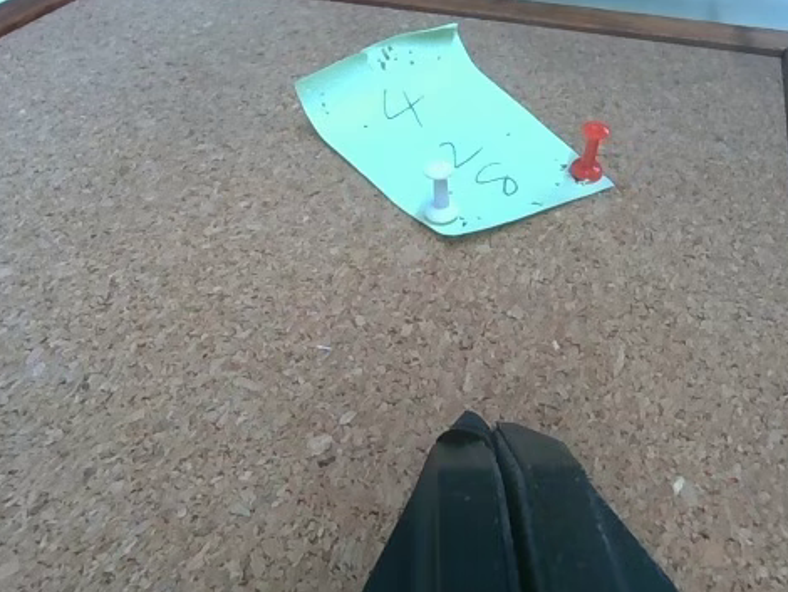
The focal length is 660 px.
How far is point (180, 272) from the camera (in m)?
0.14
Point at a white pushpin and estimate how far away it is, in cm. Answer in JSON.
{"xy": [440, 210], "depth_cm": 15.3}
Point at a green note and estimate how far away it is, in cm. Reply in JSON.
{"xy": [406, 104], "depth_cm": 18.3}
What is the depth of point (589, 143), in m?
0.16
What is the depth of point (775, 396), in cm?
11.7
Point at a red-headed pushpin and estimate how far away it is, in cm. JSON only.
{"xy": [584, 168], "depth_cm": 16.2}
